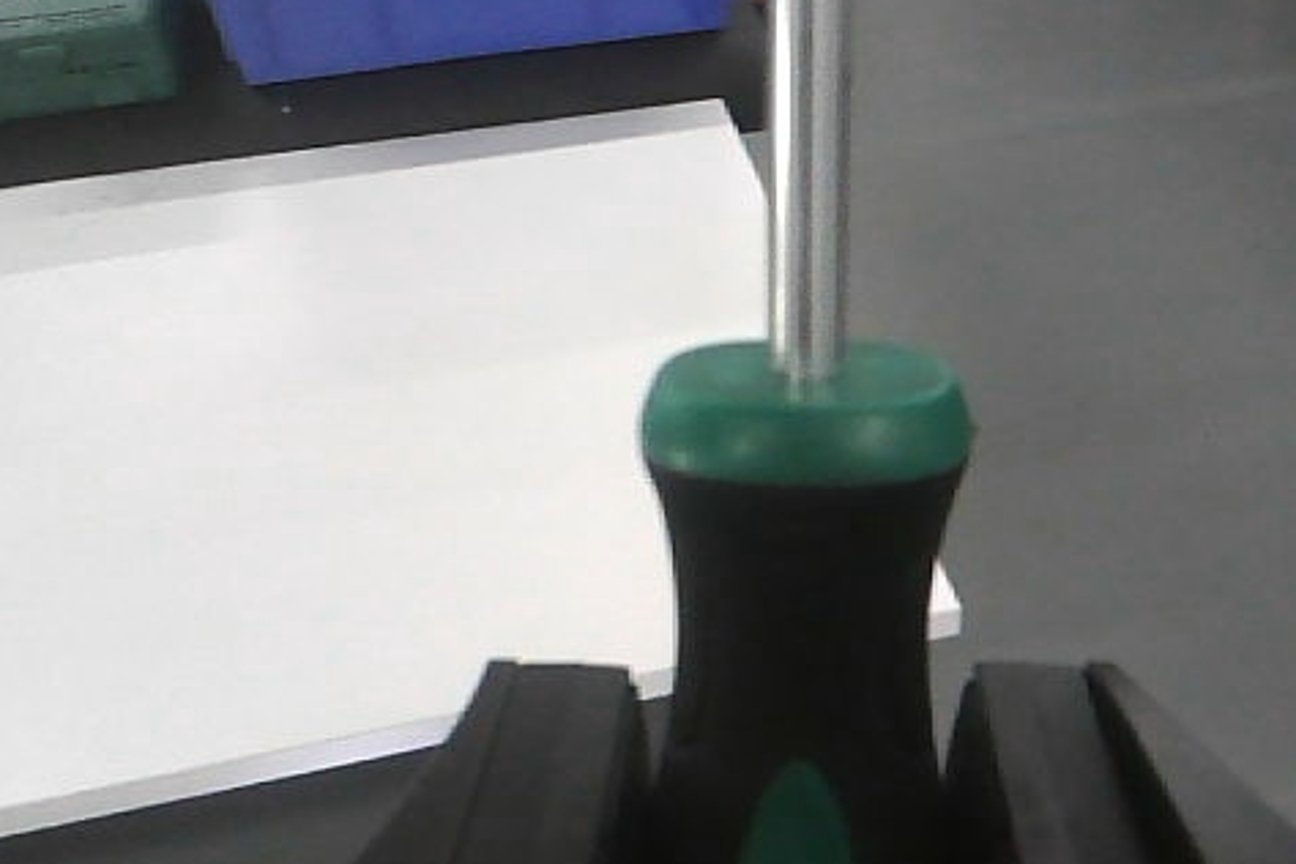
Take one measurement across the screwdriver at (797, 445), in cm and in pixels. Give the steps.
Actual span ≈ 2.5 cm
Endpoints: (643, 445), (969, 445)
Span in the image = 969 − 643 = 326 px
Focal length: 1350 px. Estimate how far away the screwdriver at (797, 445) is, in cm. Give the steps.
Distance from the camera = focal length × actual span / span in the image = 1350 × 2.5 / 326 = 10.4 cm
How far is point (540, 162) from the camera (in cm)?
116.5
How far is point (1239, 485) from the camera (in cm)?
164.6
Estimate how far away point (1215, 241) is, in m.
2.443
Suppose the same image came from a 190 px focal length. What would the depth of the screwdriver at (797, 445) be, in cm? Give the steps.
Distance from the camera = focal length × actual span / span in the image = 190 × 2.5 / 326 = 1.5 cm
